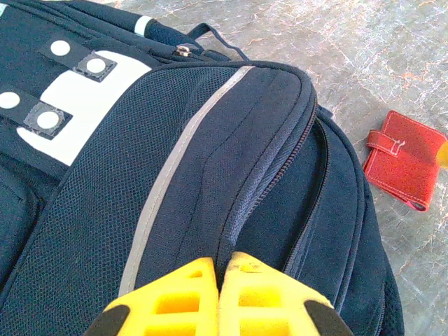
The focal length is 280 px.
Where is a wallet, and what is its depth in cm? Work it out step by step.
Pixel: (402, 161)
Edges: (367, 142), (437, 175)
Apparent size = sqrt((437 - 367)**2 + (175 - 142)**2) = 77 px
True size ~ 8.2 cm
Depth = focal length * true size / apparent size = 280 * 8.2 / 77 = 29.8 cm
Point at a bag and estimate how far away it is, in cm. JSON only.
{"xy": [210, 140], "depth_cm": 13.8}
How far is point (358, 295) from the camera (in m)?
0.202
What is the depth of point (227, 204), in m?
0.103
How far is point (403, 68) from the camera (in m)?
0.391
